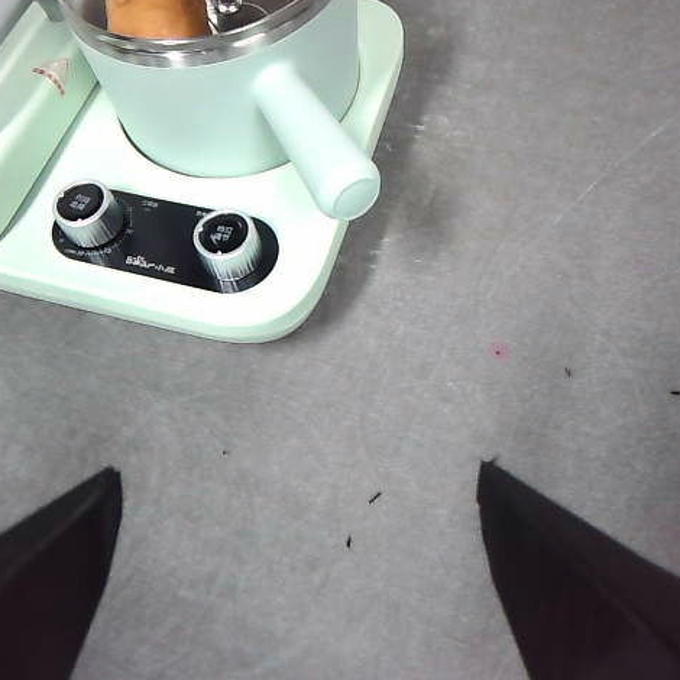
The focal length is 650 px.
To point directly at the potato near <155, 7>, which way does the arm need to shift in the wrist camera view, upward or downward? The gripper should go up.
How distant is the pot near <220, 94> from the gripper fingertips? I'd put it at 24.7 cm.
Depth estimate for the potato near <155, 7>, please. 33.3 cm.
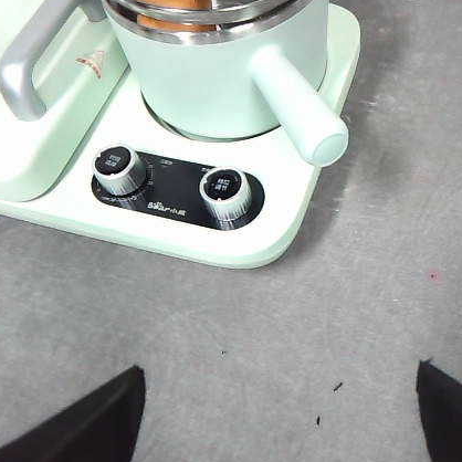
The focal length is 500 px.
To point directly at the steamer near <227, 75>, which way does the arm need to shift in the wrist camera view, upward or downward? The gripper should go up.
Depth estimate for the steamer near <227, 75>, please. 31.7 cm.
